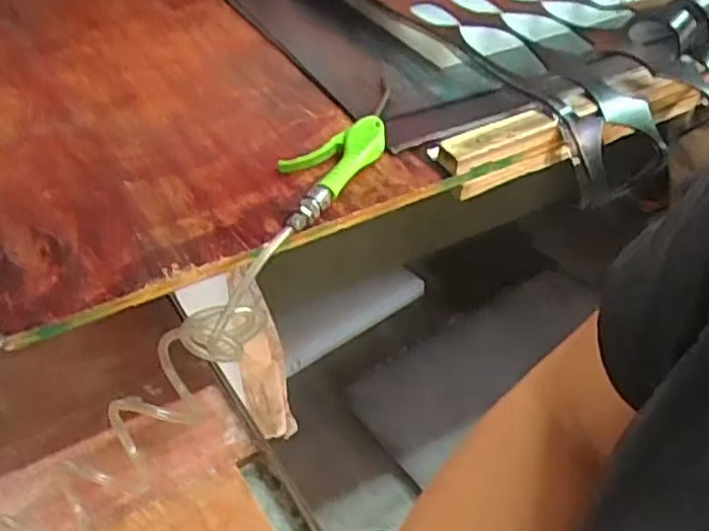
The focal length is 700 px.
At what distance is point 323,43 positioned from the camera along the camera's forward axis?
898 millimetres

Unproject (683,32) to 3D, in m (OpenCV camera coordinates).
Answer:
(0.382, -0.270, 0.808)

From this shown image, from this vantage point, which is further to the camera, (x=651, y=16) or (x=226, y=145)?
(x=651, y=16)

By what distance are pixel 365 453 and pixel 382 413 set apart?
0.096m

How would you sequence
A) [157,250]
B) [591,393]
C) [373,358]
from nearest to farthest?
[591,393]
[157,250]
[373,358]

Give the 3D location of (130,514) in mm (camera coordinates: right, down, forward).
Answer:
(-209, 231, 647)

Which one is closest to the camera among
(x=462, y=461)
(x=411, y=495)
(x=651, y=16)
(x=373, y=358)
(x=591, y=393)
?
(x=591, y=393)

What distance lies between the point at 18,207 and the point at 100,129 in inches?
5.34

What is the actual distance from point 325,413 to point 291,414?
0.082 metres

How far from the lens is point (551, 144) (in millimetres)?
733

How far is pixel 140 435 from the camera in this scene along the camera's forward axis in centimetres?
69.2

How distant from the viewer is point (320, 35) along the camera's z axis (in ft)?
3.029

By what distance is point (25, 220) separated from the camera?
637 mm

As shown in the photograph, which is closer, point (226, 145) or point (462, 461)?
point (462, 461)

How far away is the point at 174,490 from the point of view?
25.91 inches

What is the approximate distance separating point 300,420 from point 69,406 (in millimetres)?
777

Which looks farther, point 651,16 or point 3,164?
point 651,16

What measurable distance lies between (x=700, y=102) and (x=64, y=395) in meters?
0.799

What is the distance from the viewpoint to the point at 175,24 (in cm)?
91.5

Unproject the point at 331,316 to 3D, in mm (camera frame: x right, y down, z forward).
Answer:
(-60, 135, 1839)

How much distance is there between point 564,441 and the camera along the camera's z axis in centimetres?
31.5

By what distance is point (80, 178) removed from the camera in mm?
678

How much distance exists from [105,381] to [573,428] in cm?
60.7
